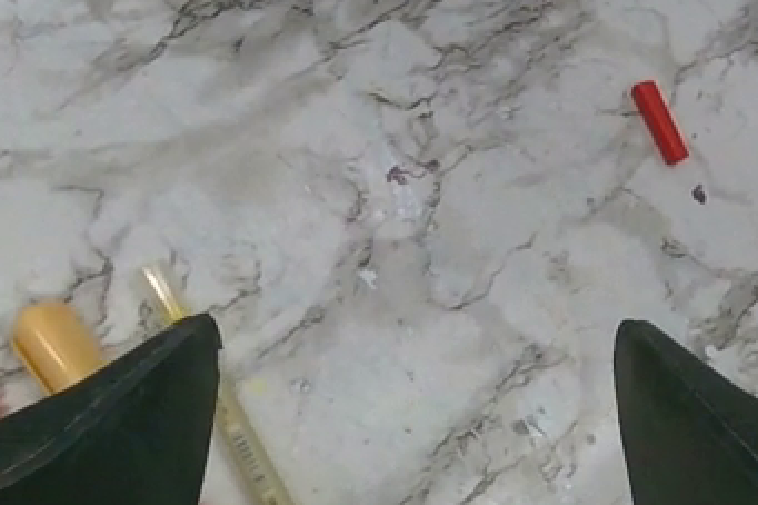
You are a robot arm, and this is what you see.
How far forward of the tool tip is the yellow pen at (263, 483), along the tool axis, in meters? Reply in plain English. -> The yellow pen at (263, 483) lies ahead of the gripper tips, along the gripper axis, by 0.051 m.
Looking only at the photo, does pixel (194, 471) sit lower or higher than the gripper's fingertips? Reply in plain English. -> In the photo, pixel (194, 471) appears lower than the gripper's fingertips.
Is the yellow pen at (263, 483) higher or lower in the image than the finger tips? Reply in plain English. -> In the image, the yellow pen at (263, 483) appears lower than the finger tips.
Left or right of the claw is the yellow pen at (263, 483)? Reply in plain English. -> Relative to my fingers, the yellow pen at (263, 483) is on my left.
